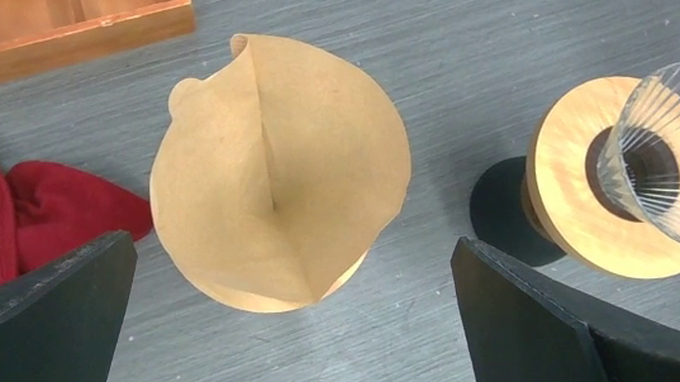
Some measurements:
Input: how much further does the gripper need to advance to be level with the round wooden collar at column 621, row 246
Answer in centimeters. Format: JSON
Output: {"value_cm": 8.5}
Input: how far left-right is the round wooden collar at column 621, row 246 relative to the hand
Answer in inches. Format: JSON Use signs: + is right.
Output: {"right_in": 7.2}
